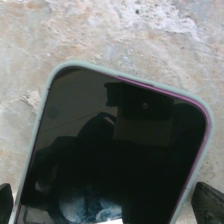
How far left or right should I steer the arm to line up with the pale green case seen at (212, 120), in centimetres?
right: 5.0
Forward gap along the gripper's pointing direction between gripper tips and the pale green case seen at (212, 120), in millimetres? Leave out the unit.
12
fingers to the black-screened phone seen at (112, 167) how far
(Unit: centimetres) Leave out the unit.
1.4
